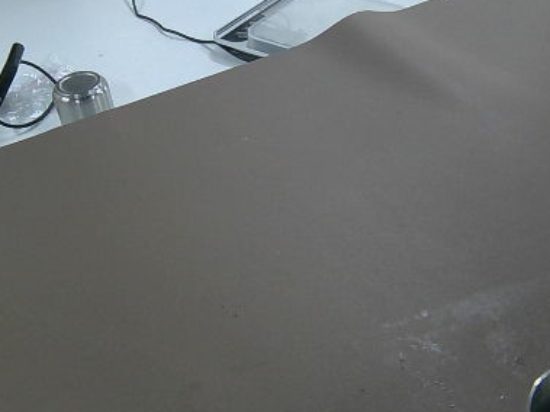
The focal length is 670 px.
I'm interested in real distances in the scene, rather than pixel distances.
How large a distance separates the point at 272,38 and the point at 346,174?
1.124 ft

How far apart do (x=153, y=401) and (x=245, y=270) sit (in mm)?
98

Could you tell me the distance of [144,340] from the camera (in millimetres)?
367

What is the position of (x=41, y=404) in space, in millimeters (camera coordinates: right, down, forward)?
(-120, 102, 340)

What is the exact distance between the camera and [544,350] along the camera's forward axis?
347mm

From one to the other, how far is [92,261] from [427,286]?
7.96 inches

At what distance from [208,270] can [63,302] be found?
0.087 meters

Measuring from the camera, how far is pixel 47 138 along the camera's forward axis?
519 mm

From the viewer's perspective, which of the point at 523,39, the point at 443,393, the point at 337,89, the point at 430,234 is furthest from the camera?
the point at 523,39

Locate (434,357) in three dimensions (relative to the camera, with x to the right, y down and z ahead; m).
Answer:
(0.081, 0.078, 0.348)

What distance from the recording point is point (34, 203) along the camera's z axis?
46.1 cm

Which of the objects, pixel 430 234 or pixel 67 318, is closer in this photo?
pixel 67 318

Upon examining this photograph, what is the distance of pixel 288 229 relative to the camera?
425 mm

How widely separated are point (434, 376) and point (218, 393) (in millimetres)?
109

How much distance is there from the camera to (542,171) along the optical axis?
452mm

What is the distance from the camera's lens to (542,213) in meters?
0.422

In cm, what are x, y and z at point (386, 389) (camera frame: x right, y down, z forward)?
(5.5, 9.1, 33.5)

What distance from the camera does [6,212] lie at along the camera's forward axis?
0.455m

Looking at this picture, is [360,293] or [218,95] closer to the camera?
[360,293]

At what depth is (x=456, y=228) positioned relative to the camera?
1.369 ft

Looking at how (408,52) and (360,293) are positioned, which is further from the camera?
(408,52)

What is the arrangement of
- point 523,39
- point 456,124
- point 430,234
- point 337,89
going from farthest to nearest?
point 523,39, point 337,89, point 456,124, point 430,234

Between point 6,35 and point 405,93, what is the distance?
1.971 feet
